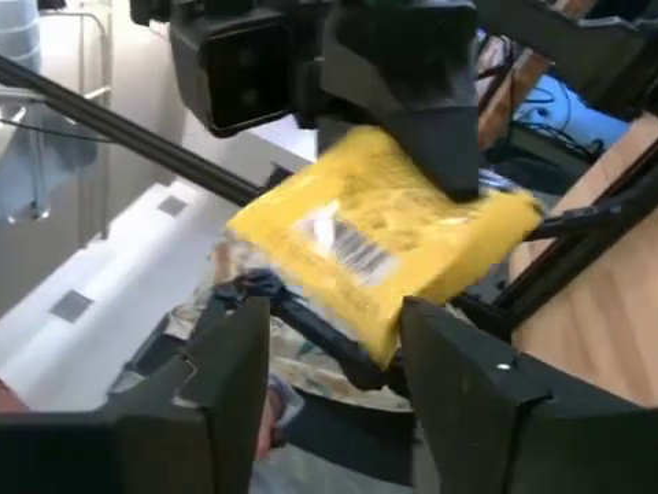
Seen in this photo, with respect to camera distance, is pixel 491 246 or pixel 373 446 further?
pixel 373 446

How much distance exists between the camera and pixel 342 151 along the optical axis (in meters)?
0.152

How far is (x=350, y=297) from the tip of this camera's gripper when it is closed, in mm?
7

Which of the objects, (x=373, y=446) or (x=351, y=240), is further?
(x=373, y=446)

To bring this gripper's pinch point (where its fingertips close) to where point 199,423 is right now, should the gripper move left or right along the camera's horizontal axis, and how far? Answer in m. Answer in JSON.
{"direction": "left", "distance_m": 0.019}

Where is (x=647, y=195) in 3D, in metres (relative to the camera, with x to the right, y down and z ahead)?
(0.352, -0.057, 0.513)

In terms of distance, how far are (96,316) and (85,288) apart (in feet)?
0.788

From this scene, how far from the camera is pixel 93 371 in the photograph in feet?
9.197

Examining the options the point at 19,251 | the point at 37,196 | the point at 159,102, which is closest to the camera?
the point at 37,196

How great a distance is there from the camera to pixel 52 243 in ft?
9.764

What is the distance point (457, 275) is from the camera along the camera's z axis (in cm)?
11.8

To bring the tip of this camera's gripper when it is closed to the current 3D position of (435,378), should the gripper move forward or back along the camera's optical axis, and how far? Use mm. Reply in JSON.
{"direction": "back", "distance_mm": 22}

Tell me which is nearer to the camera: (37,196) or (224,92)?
(224,92)

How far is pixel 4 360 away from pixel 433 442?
336.6 centimetres

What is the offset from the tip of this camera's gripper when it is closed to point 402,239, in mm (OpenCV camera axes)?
(16, -20, 12)

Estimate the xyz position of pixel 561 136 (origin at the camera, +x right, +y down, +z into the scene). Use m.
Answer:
(0.847, -0.404, 1.680)

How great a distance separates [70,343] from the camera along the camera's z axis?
9.361 feet

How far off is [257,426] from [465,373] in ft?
0.141

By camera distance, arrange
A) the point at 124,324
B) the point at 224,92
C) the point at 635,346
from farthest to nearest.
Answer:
1. the point at 124,324
2. the point at 635,346
3. the point at 224,92

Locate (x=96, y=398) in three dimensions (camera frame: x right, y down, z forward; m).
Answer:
(-1.476, 0.962, 2.719)

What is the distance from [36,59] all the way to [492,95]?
186.5cm

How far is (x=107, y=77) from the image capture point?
297.8 centimetres

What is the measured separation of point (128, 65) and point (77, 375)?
2169 mm

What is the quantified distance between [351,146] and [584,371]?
46.8 centimetres

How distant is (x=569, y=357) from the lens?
534mm

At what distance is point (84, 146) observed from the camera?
2.477m

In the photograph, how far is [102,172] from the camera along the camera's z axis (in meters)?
3.156
